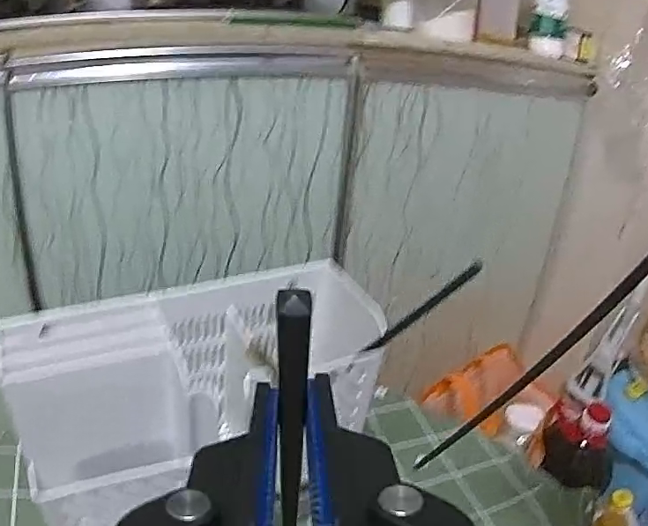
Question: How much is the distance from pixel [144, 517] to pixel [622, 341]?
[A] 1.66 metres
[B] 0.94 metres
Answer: B

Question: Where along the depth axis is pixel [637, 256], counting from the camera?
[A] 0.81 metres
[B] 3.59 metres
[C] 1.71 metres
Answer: A

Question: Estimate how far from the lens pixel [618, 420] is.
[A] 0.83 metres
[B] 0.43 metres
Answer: A

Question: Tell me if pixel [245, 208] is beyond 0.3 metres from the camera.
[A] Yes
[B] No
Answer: A

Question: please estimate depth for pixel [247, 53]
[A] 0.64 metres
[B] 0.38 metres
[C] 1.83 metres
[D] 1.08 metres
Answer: A

